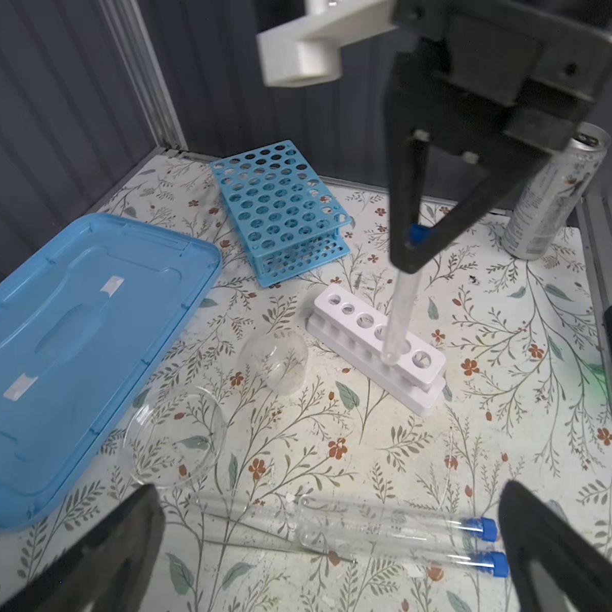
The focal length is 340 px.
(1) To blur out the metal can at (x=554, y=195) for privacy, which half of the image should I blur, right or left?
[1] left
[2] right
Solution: [2] right
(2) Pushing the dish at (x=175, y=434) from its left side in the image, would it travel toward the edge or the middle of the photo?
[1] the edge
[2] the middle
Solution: [2] the middle
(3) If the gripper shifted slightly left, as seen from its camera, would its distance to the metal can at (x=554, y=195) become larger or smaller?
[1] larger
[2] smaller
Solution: [1] larger
